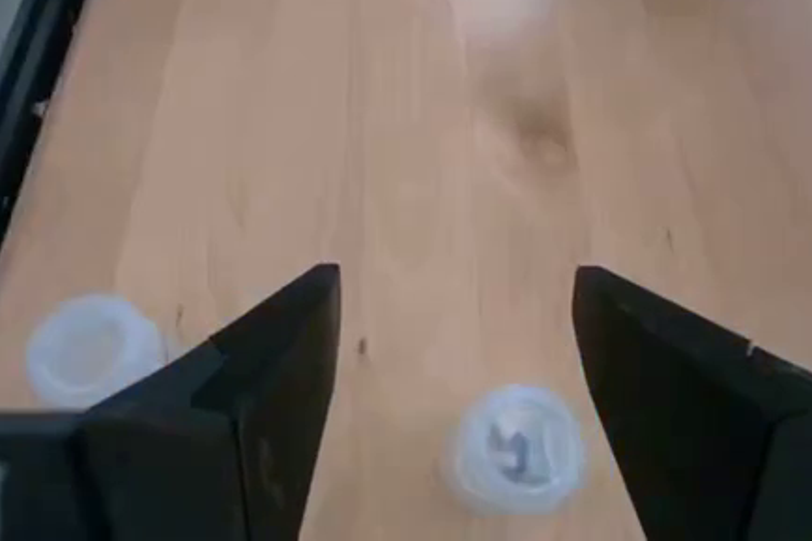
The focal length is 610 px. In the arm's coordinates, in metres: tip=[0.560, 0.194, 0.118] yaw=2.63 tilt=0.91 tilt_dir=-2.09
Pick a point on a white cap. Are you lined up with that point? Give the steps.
White cap: pixel (94, 347)
Where the gripper would land, going straight down: (431, 439)
Offset right in the picture ≈ -0.093 m
Offset up in the picture ≈ 0.010 m
Picture right, in the arm's axes = (cos(yaw), sin(yaw)) = (cos(2.63), sin(2.63)) = (-0.872, 0.490)
Picture up, in the arm's axes = (-sin(yaw), cos(yaw)) = (-0.490, -0.872)
Move = offset right * picture right + offset up * picture up = -0.093 * (-0.872, 0.490) + 0.010 * (-0.490, -0.872) = (0.076, -0.054) m
New position = tip + move = (0.560, 0.194) + (0.076, -0.054) = (0.636, 0.140) m
Distance to move = sqrt(0.076^2 + (-0.054)^2) = 0.093 m
Lined up (within 0.02 m)? 0.093 >= 0.02, so no
